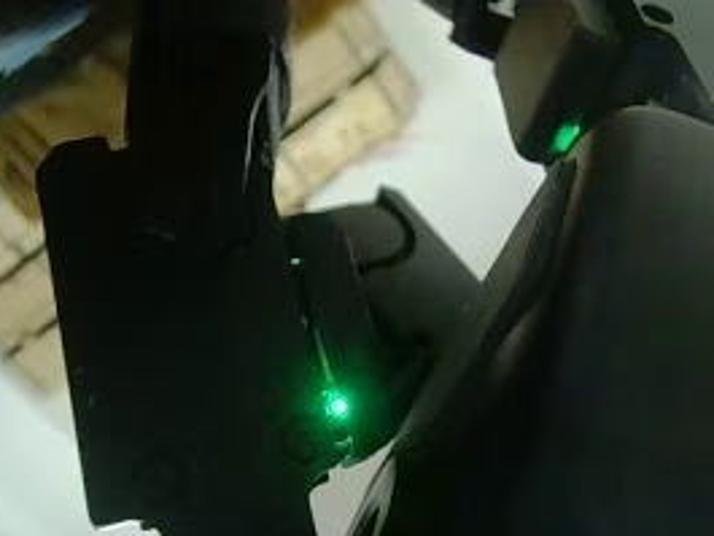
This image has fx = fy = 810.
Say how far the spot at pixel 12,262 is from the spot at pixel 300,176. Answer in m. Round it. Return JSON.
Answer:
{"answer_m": 1.2}
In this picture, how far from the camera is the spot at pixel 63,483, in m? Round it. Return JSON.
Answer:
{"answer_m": 3.6}
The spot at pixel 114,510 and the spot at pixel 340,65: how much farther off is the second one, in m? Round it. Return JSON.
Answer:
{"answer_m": 3.1}
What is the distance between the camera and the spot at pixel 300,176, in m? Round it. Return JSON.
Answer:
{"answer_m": 3.3}
